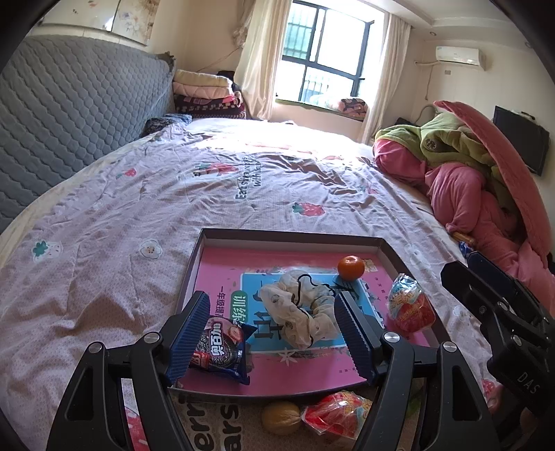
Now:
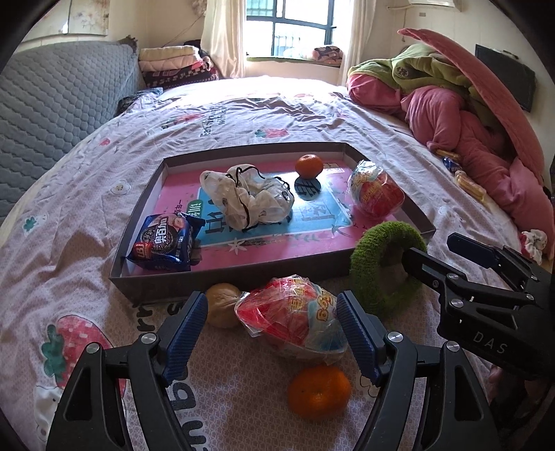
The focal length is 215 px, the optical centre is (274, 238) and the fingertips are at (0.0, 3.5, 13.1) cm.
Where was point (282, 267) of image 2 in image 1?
[336, 391]
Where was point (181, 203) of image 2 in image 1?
[223, 291]
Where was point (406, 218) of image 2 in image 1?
[433, 337]
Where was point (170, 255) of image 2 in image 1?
[229, 369]
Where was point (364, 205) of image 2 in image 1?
[400, 322]
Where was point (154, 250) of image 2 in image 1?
[212, 363]
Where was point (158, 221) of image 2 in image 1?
[211, 324]
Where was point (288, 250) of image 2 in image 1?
[333, 365]
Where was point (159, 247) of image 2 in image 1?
[218, 360]
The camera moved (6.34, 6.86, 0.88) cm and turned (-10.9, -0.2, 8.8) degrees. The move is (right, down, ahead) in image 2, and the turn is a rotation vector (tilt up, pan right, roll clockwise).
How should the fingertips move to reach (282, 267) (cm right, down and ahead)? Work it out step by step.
In image 1: (336, 391)
Lens distortion: too large to triangulate
Estimated depth ≈ 15.3 cm
Right of the camera = (x - centre x) × depth / focal length = (282 - 274) × 15.3 / 215 = 0.6 cm
Down from the camera = (y - centre y) × depth / focal length = (267 - 238) × 15.3 / 215 = 2.1 cm
From the fingertips = (right, down, depth) - fingertips = (0.6, 2.1, 15.3) - (0.0, 3.5, 13.1) = (0.6, -1.4, 2.2) cm
Would closing now pinch that exact spot? no
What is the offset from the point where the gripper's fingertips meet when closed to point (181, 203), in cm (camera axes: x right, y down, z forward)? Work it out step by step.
In image 1: (223, 291)
Lens distortion: too large to triangulate
Estimated depth ≈ 24.9 cm
Right of the camera ≈ -11.6 cm
Down from the camera ≈ -4.3 cm
From the fingertips = (right, down, depth) - fingertips = (-11.6, -4.3, 24.9) - (0.0, 3.5, 13.1) = (-11.6, -7.8, 11.8) cm
Would closing now pinch that exact spot? no
